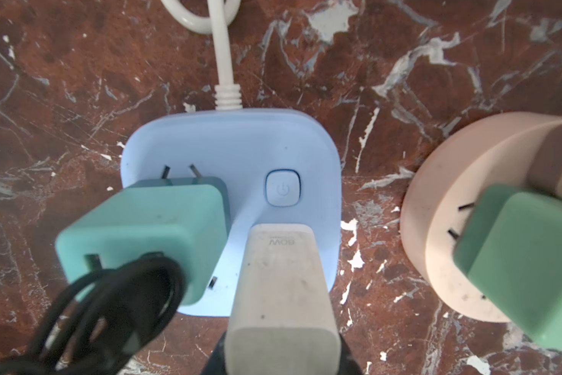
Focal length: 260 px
If the camera were level and pointing due north, would the pink round socket at (x=444, y=210) be toward the east or west?
Answer:
east
As a diptych made by cutting this image in two, which panel omits the pink round socket at (x=444, y=210), left or right?
Answer:
left
Using a heat-style depth colormap where near is light and far is dark, would the teal charger at (x=147, y=234) or the pink round socket at (x=444, y=210) be the lighter patch? Answer the teal charger at (x=147, y=234) or the pink round socket at (x=444, y=210).
Answer:
the teal charger
If an object at the centre and the teal charger at (x=147, y=234) were listed from right to left, would the teal charger at (x=147, y=234) be listed before or after the centre object?
Answer:
after
If the pink round socket at (x=444, y=210) and the white plug at (x=284, y=301) were towed in a line straight toward the camera, would the pink round socket at (x=444, y=210) be in front?
Answer:
no
Considering only the white plug at (x=284, y=301) and the power button at (x=282, y=193), is the power button at (x=282, y=193) in the foreground or the background?
Answer:
the background
